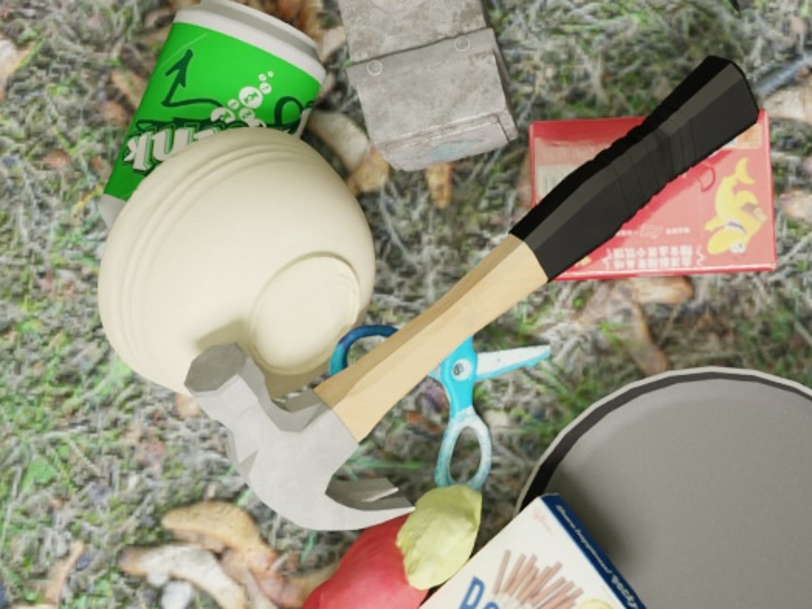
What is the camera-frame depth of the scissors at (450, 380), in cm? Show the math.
Edges: (329, 358), (550, 357)
Physical size across the view ≈ 11.8 cm
Size in the image = √((550 - 329)² + (358 - 357)²) = 221 px
Focal length ≈ 1420 px
Depth = focal length · physical size / size in the image = 1420 · 11.8 / 221 = 75.8 cm
